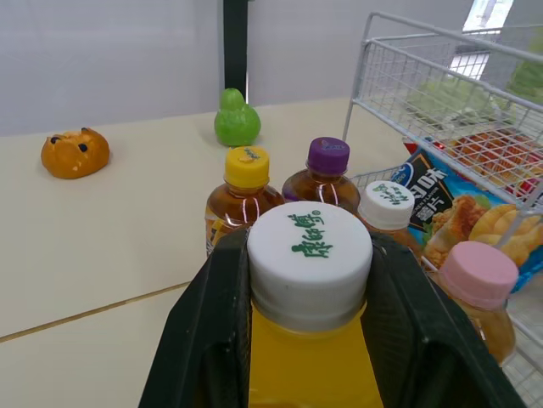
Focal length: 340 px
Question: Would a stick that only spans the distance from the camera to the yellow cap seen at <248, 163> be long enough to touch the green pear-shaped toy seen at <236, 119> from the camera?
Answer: no

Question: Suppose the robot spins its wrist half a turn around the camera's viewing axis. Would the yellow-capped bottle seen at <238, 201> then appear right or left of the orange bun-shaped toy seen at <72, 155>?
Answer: left

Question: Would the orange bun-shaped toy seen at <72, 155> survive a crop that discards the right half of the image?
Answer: yes

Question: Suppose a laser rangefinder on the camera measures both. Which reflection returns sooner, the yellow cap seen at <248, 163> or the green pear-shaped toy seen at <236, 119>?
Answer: the yellow cap

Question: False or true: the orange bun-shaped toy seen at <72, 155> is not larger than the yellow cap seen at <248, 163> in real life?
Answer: false

